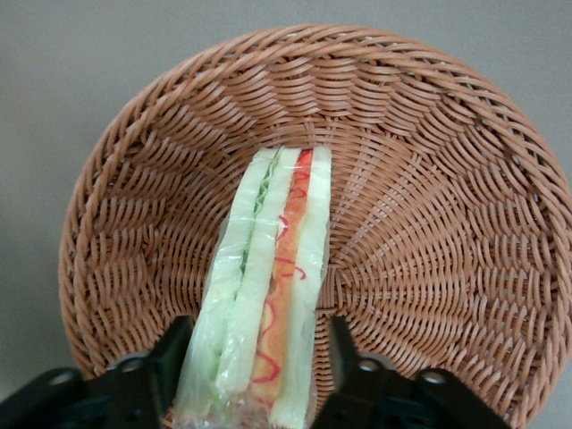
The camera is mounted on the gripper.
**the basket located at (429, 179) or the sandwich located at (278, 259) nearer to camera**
sandwich

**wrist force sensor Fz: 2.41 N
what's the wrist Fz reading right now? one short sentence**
The wrist Fz reading is 2.41 N.

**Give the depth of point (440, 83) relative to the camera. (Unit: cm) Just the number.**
17.2

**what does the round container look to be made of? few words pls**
woven wicker

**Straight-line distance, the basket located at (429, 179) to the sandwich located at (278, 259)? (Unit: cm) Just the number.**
12.1

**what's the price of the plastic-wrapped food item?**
Can't tell the price from the photo.

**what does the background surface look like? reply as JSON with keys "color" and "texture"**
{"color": "grey", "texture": "plain and smooth"}

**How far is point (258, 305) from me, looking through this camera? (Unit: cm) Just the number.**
14.4

